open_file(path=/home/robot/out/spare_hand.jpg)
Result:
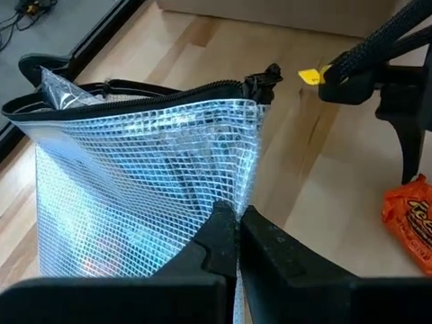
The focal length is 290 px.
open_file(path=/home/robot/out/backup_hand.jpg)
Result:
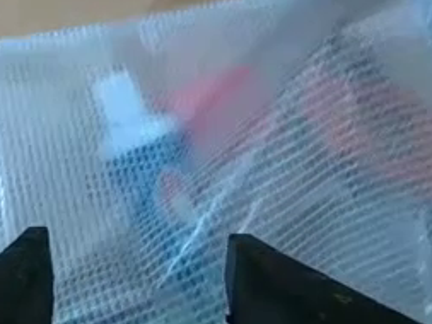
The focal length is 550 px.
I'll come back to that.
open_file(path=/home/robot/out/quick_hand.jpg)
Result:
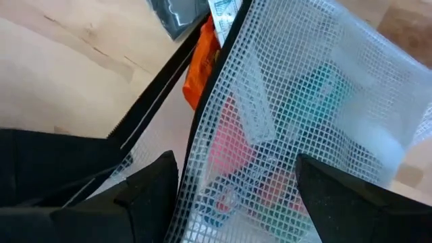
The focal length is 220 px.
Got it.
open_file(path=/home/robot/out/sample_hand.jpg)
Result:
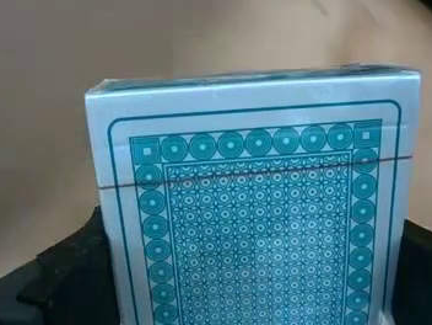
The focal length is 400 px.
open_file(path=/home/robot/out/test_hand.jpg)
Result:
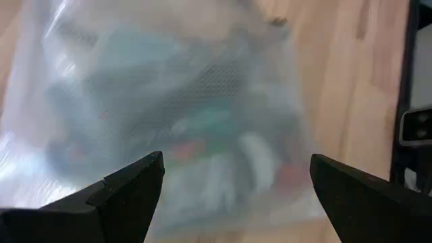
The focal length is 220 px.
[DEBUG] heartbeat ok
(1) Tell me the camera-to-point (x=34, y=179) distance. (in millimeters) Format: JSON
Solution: {"result_mm": 177}
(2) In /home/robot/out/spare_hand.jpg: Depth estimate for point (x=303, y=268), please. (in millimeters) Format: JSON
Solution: {"result_mm": 61}
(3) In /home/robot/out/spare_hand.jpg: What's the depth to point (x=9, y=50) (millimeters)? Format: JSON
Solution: {"result_mm": 1958}
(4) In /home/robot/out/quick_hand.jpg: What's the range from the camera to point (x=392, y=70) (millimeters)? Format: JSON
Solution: {"result_mm": 164}
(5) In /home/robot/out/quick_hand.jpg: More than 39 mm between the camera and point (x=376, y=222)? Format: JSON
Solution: {"result": true}
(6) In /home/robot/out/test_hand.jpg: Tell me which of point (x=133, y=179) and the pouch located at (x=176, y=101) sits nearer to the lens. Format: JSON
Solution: {"result": "point (x=133, y=179)"}
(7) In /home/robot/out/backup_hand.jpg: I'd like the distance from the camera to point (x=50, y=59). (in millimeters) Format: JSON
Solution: {"result_mm": 204}
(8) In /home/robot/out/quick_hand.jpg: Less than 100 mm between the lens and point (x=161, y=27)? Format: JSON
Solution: {"result": false}
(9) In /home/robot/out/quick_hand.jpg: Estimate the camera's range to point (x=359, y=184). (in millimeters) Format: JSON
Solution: {"result_mm": 72}
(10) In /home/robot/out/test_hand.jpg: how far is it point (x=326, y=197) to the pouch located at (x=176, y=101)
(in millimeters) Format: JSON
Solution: {"result_mm": 163}
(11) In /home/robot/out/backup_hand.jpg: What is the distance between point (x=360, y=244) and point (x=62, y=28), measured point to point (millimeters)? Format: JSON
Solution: {"result_mm": 145}
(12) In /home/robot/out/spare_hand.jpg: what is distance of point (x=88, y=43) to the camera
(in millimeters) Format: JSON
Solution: {"result_mm": 409}
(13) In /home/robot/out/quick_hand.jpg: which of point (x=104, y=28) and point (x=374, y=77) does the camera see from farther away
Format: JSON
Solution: {"result": "point (x=104, y=28)"}
